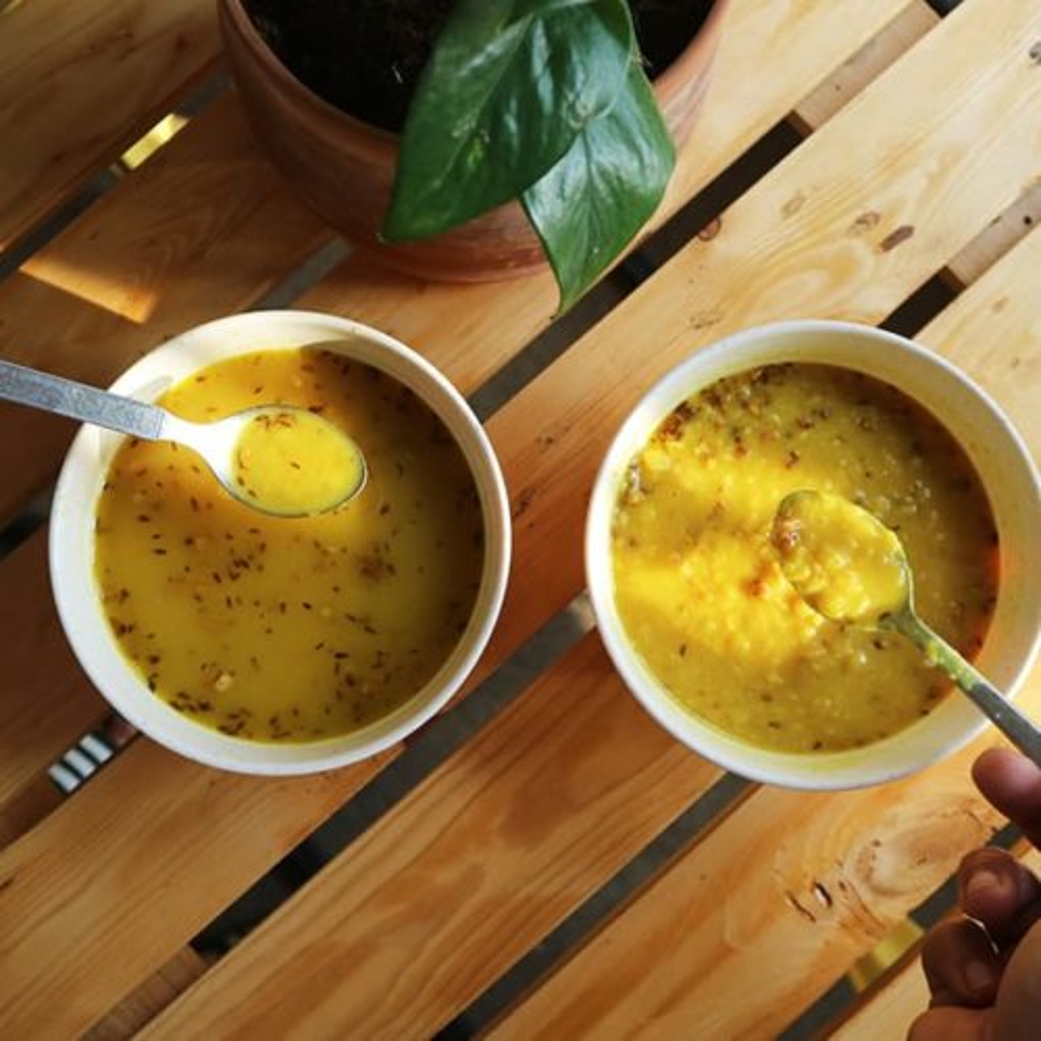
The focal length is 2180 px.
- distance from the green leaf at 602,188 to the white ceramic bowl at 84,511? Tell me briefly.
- Around 0.204 m, point to point.
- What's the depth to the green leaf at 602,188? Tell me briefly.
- It's 0.563 m away.
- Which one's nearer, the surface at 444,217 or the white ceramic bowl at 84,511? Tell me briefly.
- That's the surface at 444,217.
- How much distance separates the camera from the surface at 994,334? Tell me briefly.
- Its depth is about 0.718 m.
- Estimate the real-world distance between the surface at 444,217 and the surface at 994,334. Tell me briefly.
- My estimate is 0.249 m.
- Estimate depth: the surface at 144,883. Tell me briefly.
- That's 0.699 m.
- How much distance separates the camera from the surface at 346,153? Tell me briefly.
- Depth: 0.612 m.
